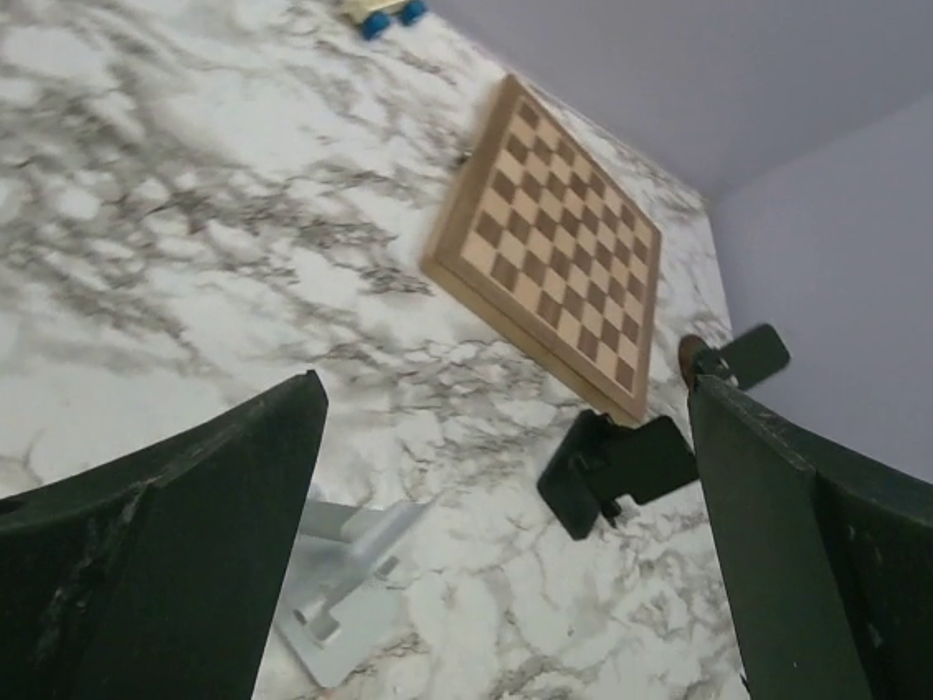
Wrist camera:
How far forward is the silver stand seen at 336,591, measured from the fingertips along where the gripper points? Reply in plain English.
0.016 m more.

Where does the silver stand seen at 336,591 sit, left or right, with respect to the gripper? Reply in plain English.
Left, that's it.

